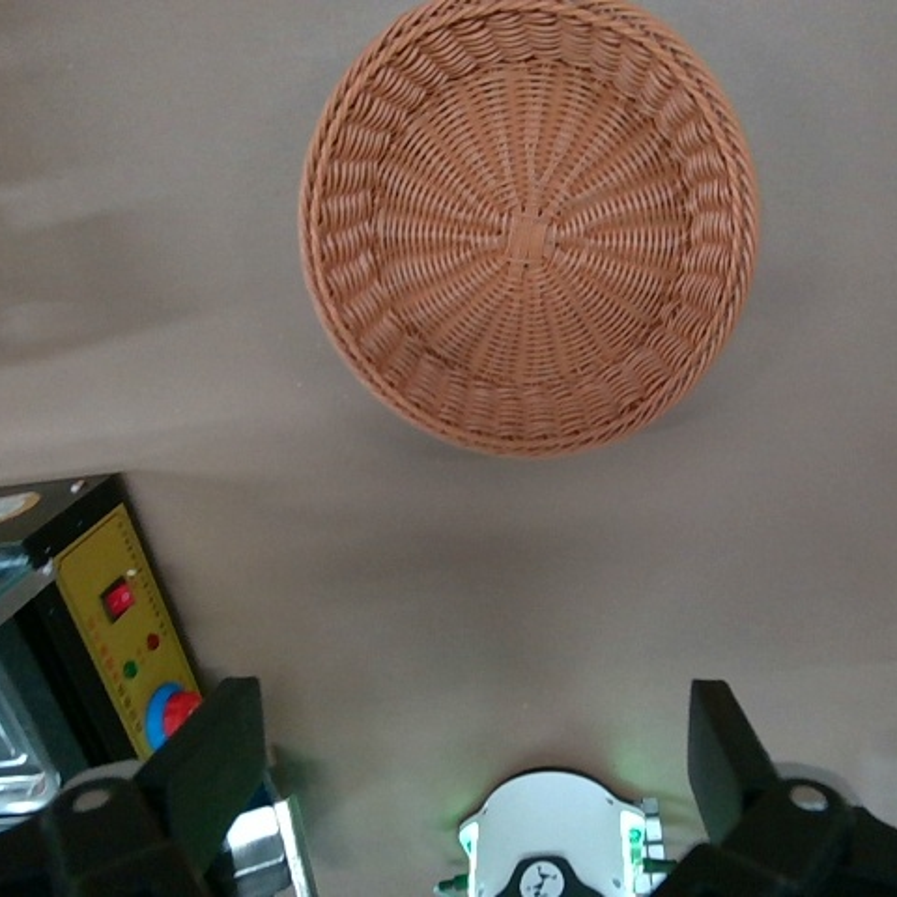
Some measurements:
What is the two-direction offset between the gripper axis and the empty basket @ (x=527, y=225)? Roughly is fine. 1 centimetre right and 15 centimetres up in the gripper's frame.
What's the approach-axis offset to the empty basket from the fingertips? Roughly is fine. About 36 centimetres.
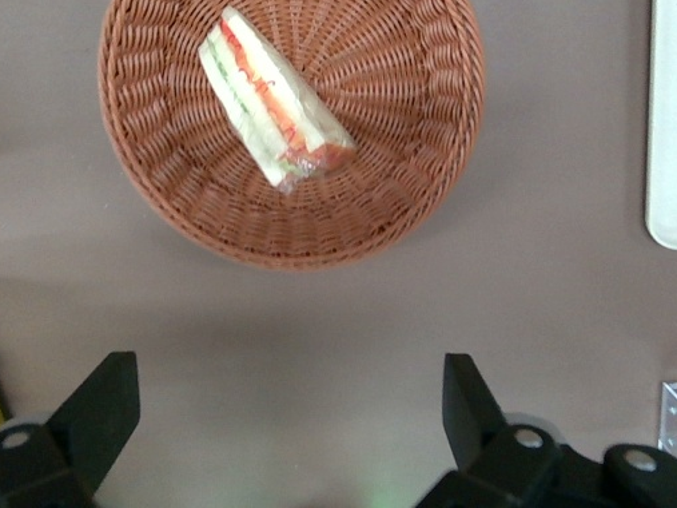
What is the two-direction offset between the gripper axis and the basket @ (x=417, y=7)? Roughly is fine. 8 centimetres right and 15 centimetres up in the gripper's frame.
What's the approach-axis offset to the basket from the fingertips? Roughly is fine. About 26 centimetres.
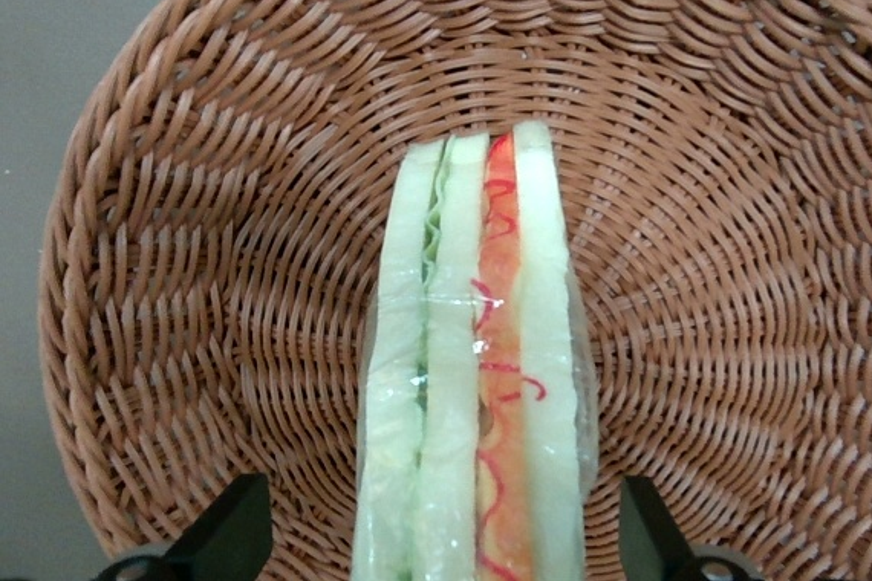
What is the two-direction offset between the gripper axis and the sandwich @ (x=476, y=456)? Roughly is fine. 1 centimetre right and 2 centimetres up in the gripper's frame.
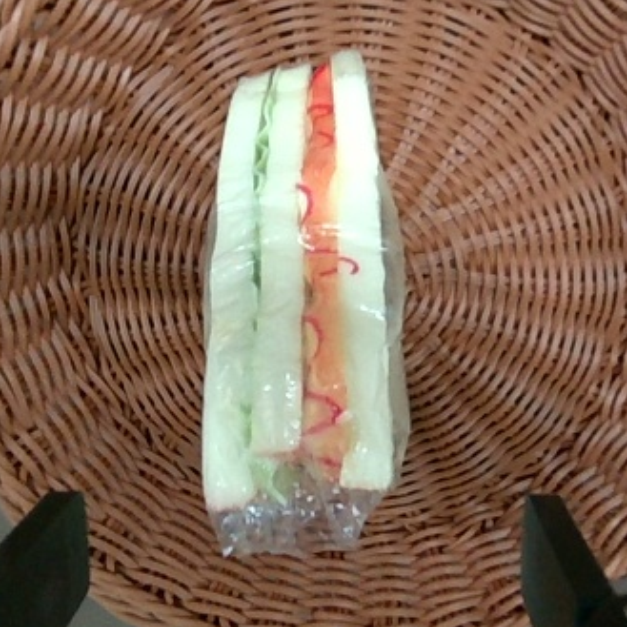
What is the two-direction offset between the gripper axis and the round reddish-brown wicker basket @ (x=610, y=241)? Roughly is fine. 11 centimetres right and 4 centimetres up in the gripper's frame.
